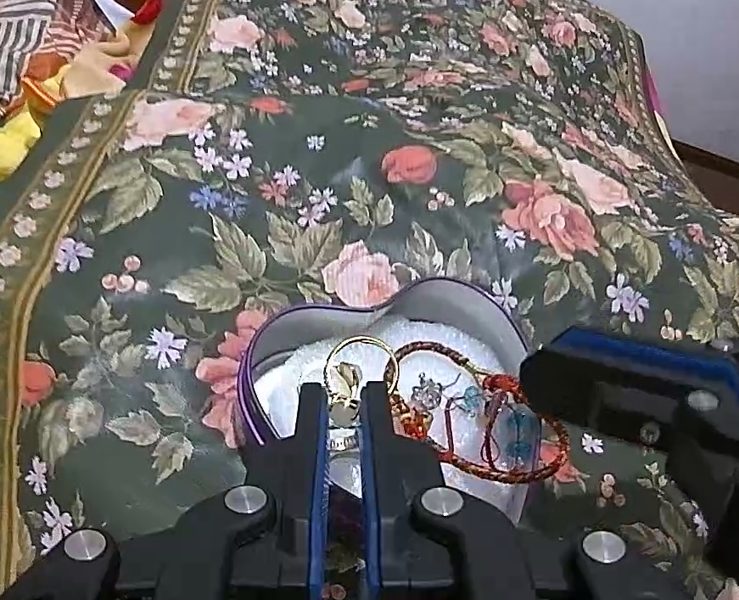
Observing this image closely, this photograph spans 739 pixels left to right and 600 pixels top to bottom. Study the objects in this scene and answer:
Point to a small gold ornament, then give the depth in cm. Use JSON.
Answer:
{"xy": [345, 384], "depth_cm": 16.3}

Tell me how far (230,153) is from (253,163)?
0.041 feet

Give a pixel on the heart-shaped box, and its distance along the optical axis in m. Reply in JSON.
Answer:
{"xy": [252, 392], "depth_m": 0.147}

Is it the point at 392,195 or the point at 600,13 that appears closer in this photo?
the point at 392,195

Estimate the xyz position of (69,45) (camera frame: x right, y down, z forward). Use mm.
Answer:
(-481, -403, 663)

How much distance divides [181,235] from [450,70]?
0.38 m

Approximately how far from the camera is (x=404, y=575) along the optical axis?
0.231 feet

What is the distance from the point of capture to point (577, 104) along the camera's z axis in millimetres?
627

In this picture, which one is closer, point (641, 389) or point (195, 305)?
point (641, 389)

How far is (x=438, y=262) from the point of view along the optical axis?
0.751 feet

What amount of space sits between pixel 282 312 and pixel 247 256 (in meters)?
0.06

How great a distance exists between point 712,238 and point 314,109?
26.2 cm

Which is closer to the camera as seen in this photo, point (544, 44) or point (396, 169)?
point (396, 169)

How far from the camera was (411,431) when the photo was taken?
0.16 meters

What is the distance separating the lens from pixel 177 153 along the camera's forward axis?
0.23 m

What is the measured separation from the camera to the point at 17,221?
193 mm

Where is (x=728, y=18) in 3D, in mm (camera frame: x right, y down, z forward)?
(1311, -978, 1339)

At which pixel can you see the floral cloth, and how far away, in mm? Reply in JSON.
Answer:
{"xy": [431, 103], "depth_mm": 343}

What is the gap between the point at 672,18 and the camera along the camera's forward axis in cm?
136.6

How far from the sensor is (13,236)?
0.19m

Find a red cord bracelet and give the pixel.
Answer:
(480, 409)
